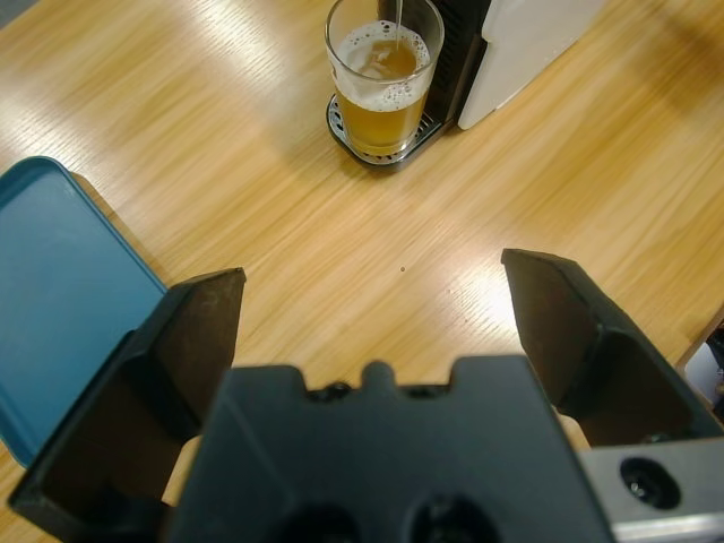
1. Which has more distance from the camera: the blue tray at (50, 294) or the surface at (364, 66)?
In terms of distance to the camera, between the surface at (364, 66) and the blue tray at (50, 294) the larger belongs to the blue tray at (50, 294).
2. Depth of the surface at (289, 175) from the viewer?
Seen from the camera, the surface at (289, 175) lies at a depth of 30.2 cm.
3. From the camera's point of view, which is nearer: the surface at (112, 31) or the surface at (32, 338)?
From the camera's viewpoint, the closer of the surface at (112, 31) and the surface at (32, 338) is the surface at (32, 338).
